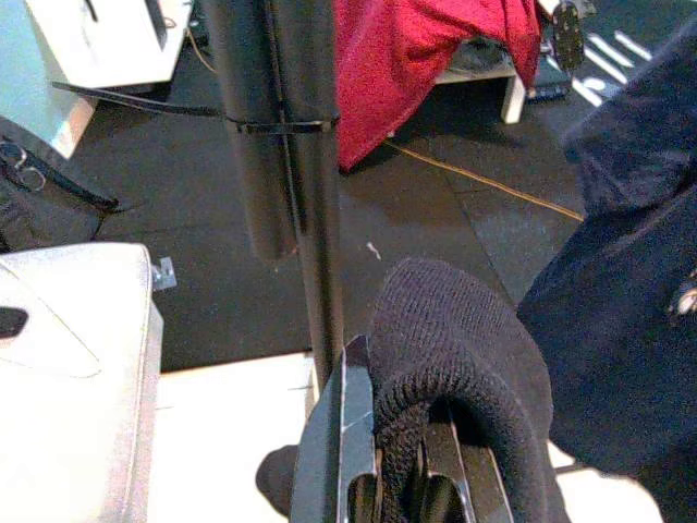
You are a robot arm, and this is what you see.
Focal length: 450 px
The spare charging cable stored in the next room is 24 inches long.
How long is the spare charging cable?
24 inches
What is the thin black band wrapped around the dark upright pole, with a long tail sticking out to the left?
A cable tie
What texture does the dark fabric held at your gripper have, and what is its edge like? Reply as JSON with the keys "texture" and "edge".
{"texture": "ribbed knit", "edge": "folded or rolled"}
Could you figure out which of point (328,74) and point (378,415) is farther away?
Point (328,74), I'd say.
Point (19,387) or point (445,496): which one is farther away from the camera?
Looks like point (19,387).
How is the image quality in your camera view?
The image is grainy, with visible noise in the darker areas and washed-out bright white surfaces.
